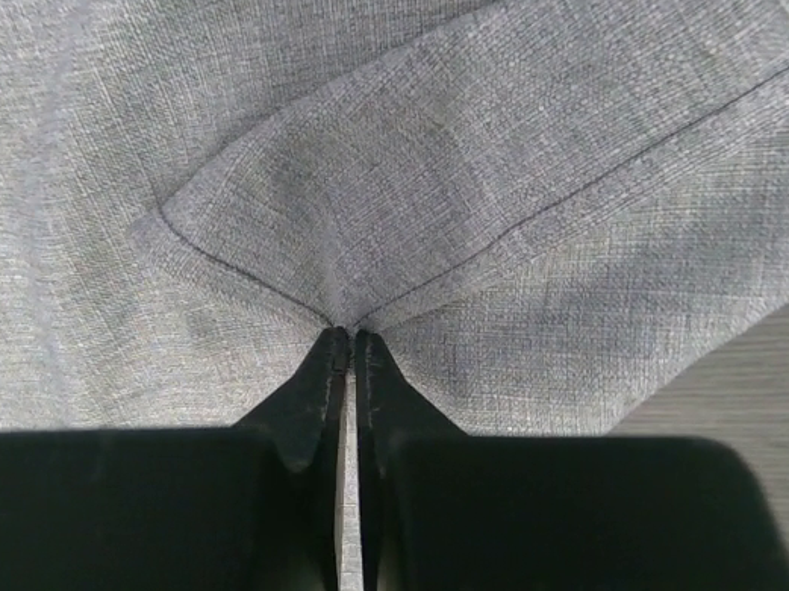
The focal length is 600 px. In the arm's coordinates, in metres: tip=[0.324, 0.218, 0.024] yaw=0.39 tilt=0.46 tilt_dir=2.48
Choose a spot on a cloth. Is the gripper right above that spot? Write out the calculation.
Cloth: at (532, 149)
Where the gripper would land: (358, 337)
Gap right in the image ≈ 0.037 m
Gap up in the image ≈ 0.053 m
Image right, in the arm's axes = (cos(yaw), sin(yaw)) = (cos(0.39), sin(0.39)) = (0.925, 0.380)
Image up, in the arm's axes = (-sin(yaw), cos(yaw)) = (-0.380, 0.925)
Move = gap right × image right + gap up × image up = 0.037 × (0.925, 0.380) + 0.053 × (-0.380, 0.925) = (0.014, 0.063) m
New position = tip + move = (0.324, 0.218) + (0.014, 0.063) = (0.338, 0.281) m
Distance to move = √(0.014² + 0.063²) = 0.065 m
Lined up (within 0.02 m)? 0.065 ≥ 0.02, so no
